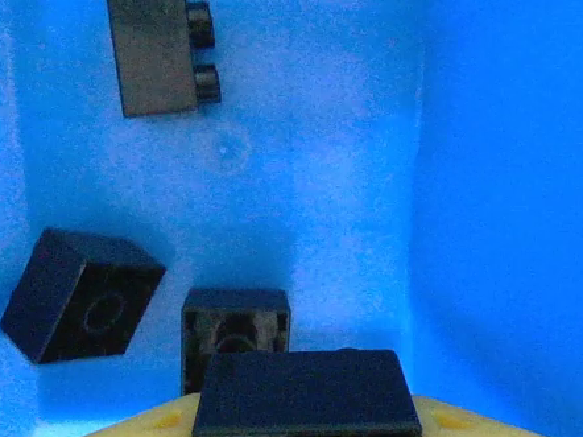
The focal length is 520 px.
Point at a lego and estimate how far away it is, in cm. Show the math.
Location: (82, 293)
Edge pixels: (47, 362), (110, 237)
Size in the image = sqrt((110 - 47)^2 + (362 - 237)^2) = 140 px
Actual size: about 3.9 cm
Distance = focal length * actual size / size in the image = 520 * 3.9 / 140 = 14.5 cm
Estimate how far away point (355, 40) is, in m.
0.163
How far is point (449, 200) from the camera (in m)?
0.146
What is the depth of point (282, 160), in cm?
16.7
